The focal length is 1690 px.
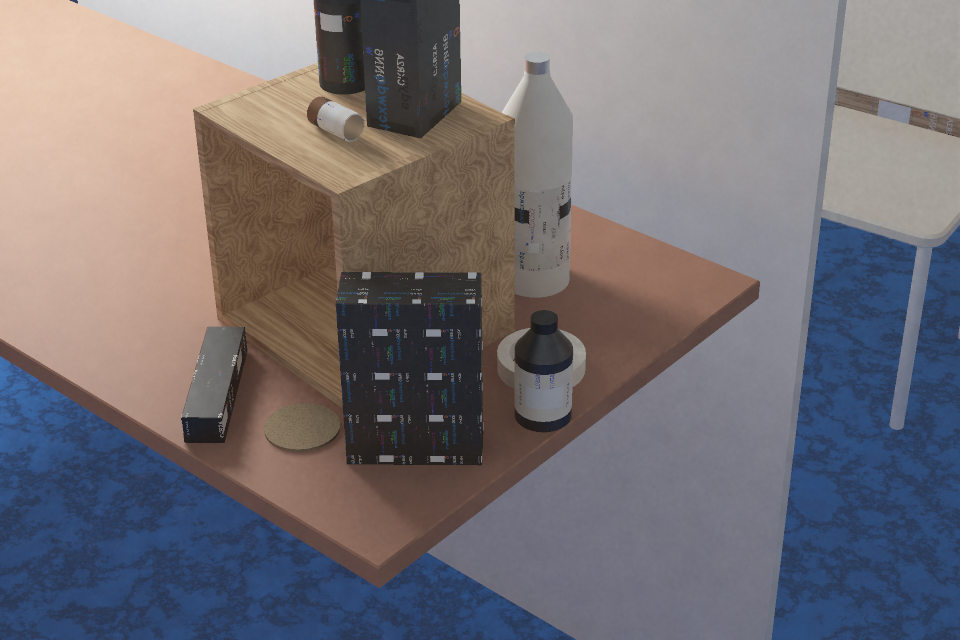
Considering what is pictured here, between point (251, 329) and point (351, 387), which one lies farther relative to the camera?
point (251, 329)

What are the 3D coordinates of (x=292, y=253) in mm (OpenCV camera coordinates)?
(-236, -84, 2128)

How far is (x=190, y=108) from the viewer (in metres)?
2.588

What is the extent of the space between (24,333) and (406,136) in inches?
22.25

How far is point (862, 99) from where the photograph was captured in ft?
14.586

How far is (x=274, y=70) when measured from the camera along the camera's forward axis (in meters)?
2.815

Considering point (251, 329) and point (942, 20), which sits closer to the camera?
point (251, 329)

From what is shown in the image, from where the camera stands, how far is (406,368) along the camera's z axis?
1.788 m

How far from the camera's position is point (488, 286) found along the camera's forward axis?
2.006 metres

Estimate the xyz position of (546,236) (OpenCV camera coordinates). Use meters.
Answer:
(0.082, -0.103, 2.090)

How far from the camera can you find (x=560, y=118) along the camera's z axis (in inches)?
79.40

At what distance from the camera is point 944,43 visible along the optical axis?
3.402 meters

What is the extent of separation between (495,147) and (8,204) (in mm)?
803

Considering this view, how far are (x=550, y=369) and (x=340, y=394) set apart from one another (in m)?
0.257

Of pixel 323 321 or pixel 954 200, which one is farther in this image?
pixel 954 200

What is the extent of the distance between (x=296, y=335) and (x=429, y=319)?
345mm

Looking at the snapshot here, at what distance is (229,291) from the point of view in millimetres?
2082
